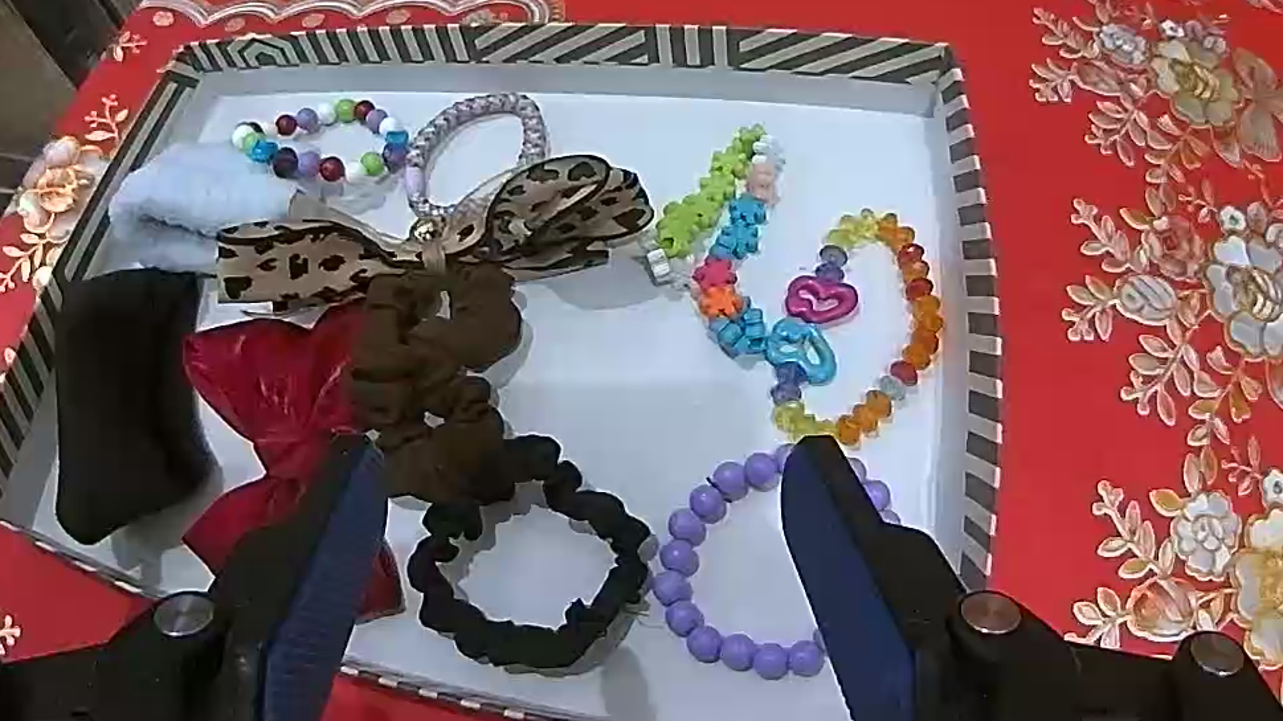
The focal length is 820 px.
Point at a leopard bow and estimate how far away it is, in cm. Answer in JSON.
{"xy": [552, 217], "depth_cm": 25.1}
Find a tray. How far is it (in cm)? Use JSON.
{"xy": [618, 372], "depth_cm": 25.3}
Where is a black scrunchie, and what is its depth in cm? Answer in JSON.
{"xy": [531, 455], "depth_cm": 22.1}
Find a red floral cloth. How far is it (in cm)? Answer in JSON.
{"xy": [1266, 414], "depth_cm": 19.8}
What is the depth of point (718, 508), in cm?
22.0
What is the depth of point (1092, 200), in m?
0.258
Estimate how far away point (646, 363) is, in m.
0.253
